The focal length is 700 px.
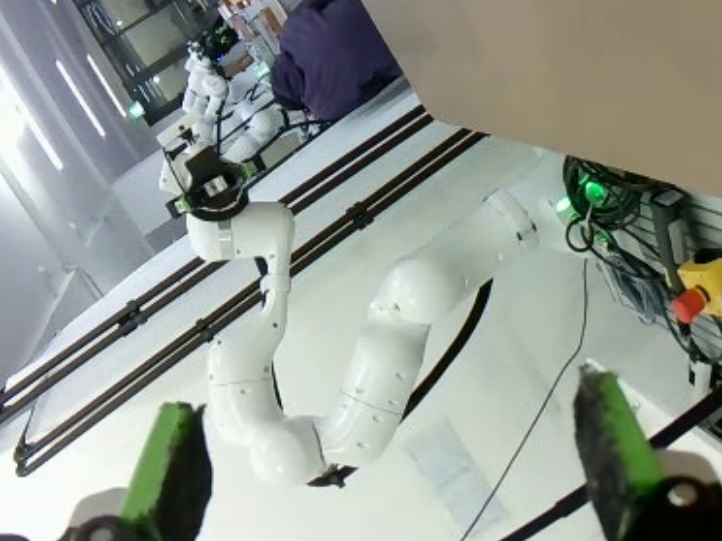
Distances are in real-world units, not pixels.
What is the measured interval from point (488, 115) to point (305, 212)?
90.8 cm

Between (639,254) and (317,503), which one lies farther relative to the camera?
(317,503)

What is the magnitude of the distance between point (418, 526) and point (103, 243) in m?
4.259

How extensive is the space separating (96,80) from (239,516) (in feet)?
21.396

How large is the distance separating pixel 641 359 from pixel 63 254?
12.365ft

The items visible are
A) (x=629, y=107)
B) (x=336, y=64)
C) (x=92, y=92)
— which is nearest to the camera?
(x=629, y=107)

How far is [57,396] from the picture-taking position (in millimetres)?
1784

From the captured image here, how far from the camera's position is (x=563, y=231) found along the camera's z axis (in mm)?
1078

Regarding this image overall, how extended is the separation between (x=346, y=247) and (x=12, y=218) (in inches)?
112.75

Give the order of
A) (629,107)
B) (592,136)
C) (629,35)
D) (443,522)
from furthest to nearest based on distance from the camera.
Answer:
(443,522)
(592,136)
(629,107)
(629,35)

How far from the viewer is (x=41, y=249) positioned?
391.2 centimetres

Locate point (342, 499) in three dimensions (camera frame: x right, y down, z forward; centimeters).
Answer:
(-4.3, 49.5, 145.2)

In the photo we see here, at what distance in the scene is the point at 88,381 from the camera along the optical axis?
1785 millimetres

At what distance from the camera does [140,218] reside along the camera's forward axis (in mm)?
6385

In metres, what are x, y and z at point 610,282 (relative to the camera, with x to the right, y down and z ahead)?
(0.499, 0.028, 1.339)

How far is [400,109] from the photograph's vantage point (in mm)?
1815

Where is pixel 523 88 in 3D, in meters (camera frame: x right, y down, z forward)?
(0.191, -0.214, 0.788)

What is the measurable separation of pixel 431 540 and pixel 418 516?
0.192 feet

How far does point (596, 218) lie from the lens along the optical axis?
102.3 centimetres

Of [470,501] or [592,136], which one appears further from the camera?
[470,501]

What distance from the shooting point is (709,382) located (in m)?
1.143

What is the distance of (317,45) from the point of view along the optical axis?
2.230 meters

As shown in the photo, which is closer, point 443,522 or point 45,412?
point 443,522
